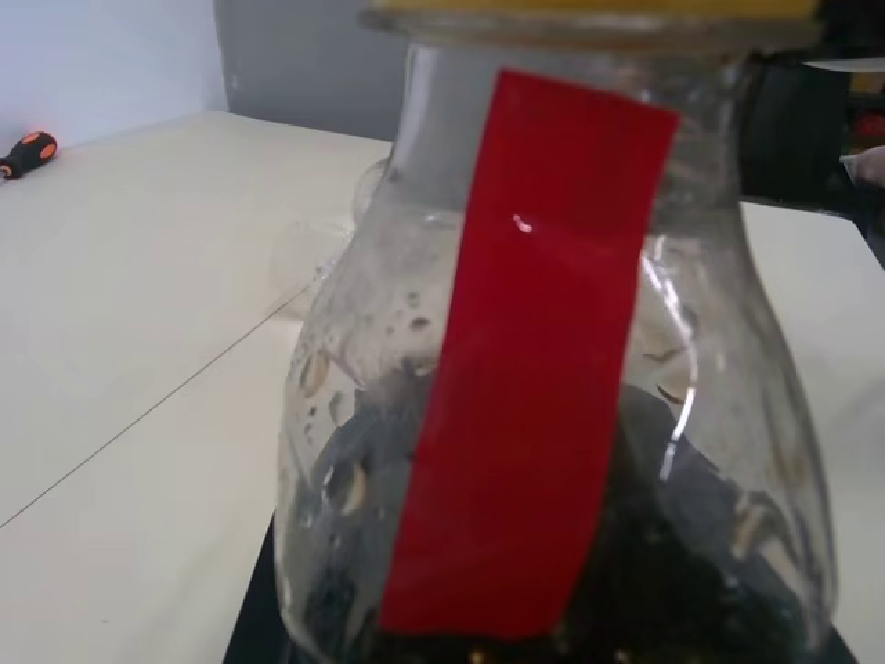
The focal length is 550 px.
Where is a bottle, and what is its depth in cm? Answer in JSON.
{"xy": [548, 446], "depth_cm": 6.7}
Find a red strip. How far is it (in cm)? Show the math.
Position in the image: (515, 446)
Endpoints: (474, 633), (592, 90)
Size in pixels = √((592 - 474)² + (633 - 90)²) = 556 px
True size ≈ 7.0 cm
Depth = focal length · true size / size in pixels = 550 · 7.0 / 556 = 6.9 cm
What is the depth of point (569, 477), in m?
0.07
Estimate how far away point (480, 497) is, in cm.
6.6
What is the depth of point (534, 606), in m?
0.07
